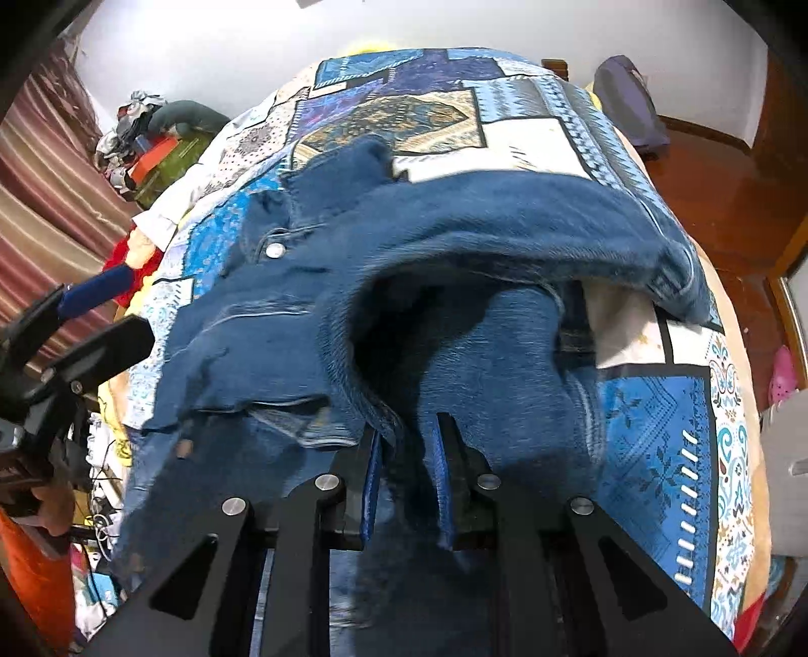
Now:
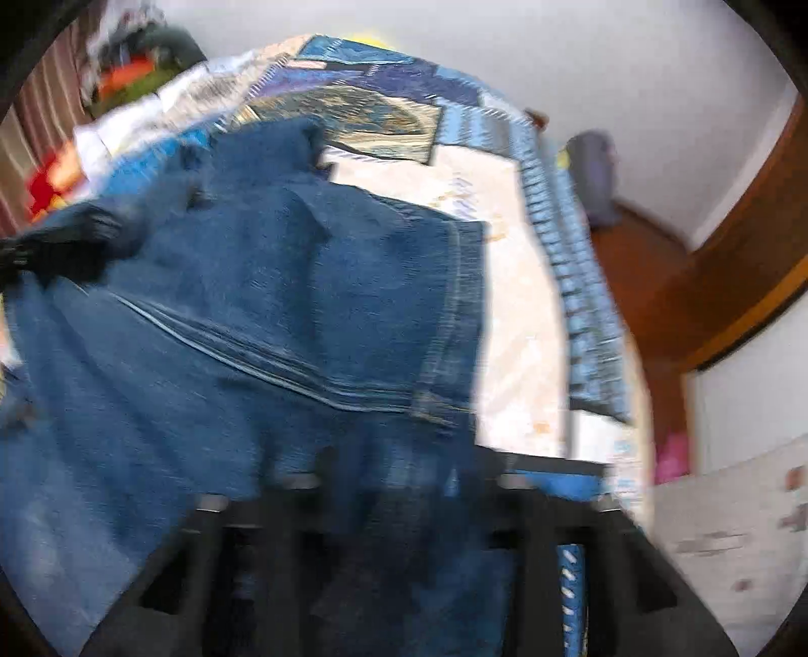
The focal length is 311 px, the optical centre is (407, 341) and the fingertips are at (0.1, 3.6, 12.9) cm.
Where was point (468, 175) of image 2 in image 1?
[520, 145]
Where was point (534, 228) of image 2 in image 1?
[592, 175]
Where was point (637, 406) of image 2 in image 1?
[722, 314]
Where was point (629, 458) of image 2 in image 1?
[723, 361]
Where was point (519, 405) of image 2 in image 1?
[621, 325]
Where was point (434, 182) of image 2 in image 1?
[496, 160]
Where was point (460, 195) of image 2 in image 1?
[522, 166]
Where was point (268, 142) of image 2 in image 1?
[343, 169]
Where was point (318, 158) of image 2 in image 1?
[391, 170]
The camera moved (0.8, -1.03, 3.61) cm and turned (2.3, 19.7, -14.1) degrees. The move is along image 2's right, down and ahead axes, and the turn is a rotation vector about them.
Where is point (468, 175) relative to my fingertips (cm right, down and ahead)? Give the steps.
Same point in image 1: (520, 145)
Lens distortion: too large to triangulate
Depth ≈ 25.1 cm
Right of the camera ≈ 5.6 cm
Down from the camera ≈ -15.1 cm
From the fingertips = (right, down, depth) − fingertips = (5.6, -15.1, 25.1) − (0.1, 3.6, 12.9) = (5.5, -18.7, 12.2) cm
Between the fingers? no
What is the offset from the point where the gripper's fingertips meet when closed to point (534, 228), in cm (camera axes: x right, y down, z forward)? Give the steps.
Same point in image 1: (592, 175)
Lens distortion: too large to triangulate
Depth ≈ 23.9 cm
Right of the camera ≈ 10.9 cm
Down from the camera ≈ -9.7 cm
From the fingertips = (right, down, depth) − fingertips = (10.9, -9.7, 23.9) − (0.1, 3.6, 12.9) = (10.8, -13.3, 11.0) cm
Between the fingers? no
